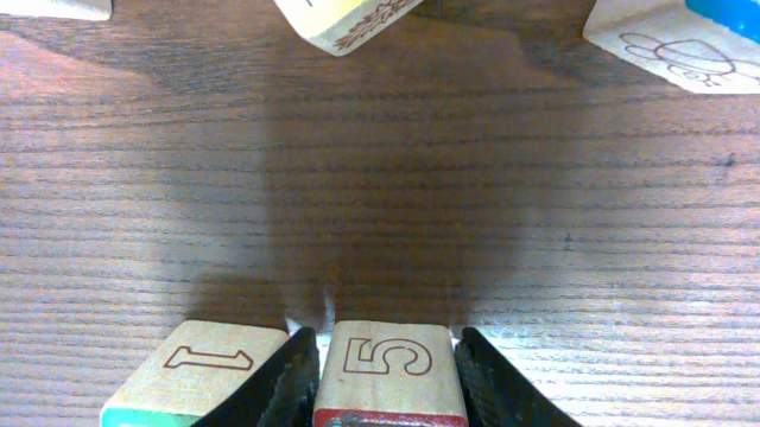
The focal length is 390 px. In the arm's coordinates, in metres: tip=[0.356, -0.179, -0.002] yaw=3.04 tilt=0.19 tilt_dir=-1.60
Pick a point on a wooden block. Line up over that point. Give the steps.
Wooden block: pixel (388, 386)
Where the gripper would land: (379, 350)
Offset right in the picture ≈ 0.002 m
Offset up in the picture ≈ 0.005 m (measured parallel to the ground, though from here the point appears below the landing spot)
Picture right, in the arm's axes = (cos(yaw), sin(yaw)) = (cos(3.04), sin(3.04)) = (-0.995, 0.101)
Picture up, in the arm's axes = (-sin(yaw), cos(yaw)) = (-0.101, -0.995)
Move = offset right × picture right + offset up × picture up = 0.002 × (-0.995, 0.101) + 0.005 × (-0.101, -0.995) = (-0.002, -0.005) m
Target = tip + move = (0.356, -0.179) + (-0.002, -0.005) = (0.354, -0.184) m
Length of the move = √((-0.002)² + (-0.005)²) = 0.005 m
Lined up before moving (within 0.02 m)? 0.005 < 0.02, so yes
